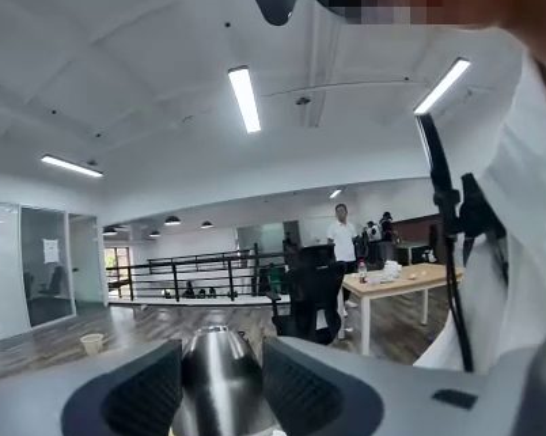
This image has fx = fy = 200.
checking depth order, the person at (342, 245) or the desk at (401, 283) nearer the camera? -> the desk
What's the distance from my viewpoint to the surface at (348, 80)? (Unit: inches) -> 122.5 in
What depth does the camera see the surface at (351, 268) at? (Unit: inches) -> 122.4 in
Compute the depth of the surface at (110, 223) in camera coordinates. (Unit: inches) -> 154.7 in
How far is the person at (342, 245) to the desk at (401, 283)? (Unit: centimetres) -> 146.8 cm
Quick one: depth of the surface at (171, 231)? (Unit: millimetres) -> 5148 mm
